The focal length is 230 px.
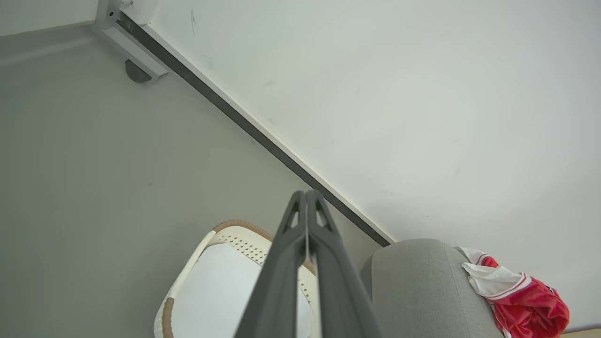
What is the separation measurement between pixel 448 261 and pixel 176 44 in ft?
3.272

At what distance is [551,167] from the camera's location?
674 millimetres

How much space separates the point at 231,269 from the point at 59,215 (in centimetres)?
31.8

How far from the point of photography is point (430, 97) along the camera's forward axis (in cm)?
63.3

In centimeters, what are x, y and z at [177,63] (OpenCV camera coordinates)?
(-38.9, -36.2, 70.4)

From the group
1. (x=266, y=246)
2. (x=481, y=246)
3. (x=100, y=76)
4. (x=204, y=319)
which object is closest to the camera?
(x=204, y=319)

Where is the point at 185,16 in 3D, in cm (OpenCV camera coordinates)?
(-32.7, -45.8, 62.6)

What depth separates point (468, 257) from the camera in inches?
25.77

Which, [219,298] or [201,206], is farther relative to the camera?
[201,206]

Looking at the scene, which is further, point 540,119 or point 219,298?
point 540,119

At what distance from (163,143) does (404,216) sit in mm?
878

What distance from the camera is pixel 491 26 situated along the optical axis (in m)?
0.511

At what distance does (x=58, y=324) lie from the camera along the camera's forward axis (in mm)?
311

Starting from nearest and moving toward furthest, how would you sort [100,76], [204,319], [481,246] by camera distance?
[204,319] → [100,76] → [481,246]

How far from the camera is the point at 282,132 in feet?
2.610

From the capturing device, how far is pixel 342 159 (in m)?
0.814

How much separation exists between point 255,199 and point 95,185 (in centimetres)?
37.4

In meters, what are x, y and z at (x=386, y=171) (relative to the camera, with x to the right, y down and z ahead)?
(0.299, -0.027, 0.807)

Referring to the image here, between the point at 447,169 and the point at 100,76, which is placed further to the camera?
the point at 447,169

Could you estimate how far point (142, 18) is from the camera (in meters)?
0.619

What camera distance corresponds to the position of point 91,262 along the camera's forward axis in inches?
14.78

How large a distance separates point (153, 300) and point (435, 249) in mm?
685

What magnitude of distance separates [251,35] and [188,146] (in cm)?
35.5
